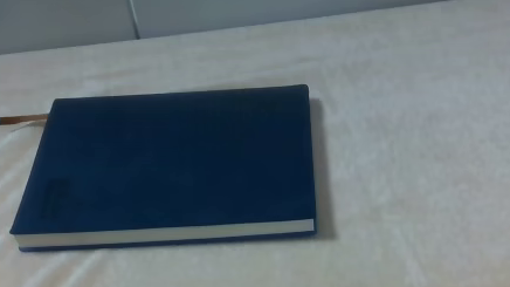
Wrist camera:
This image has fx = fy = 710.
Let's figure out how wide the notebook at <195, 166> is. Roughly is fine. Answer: 0.21 m.
